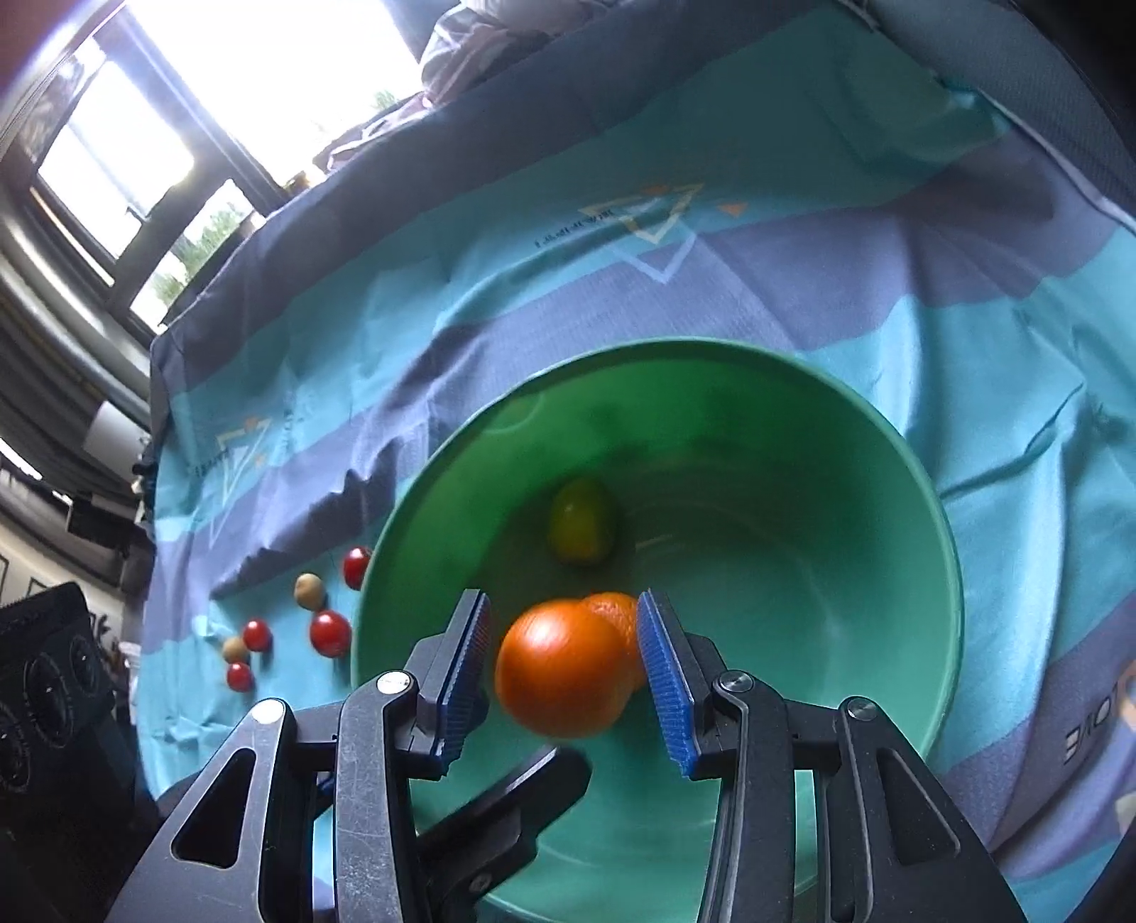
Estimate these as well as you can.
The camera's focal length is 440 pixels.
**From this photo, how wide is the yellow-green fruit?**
A gripper closing on the yellow-green fruit needs an opening of about 0.031 meters.

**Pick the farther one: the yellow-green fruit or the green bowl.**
Between the green bowl and the yellow-green fruit, the one that lies farther from the camera is the yellow-green fruit.

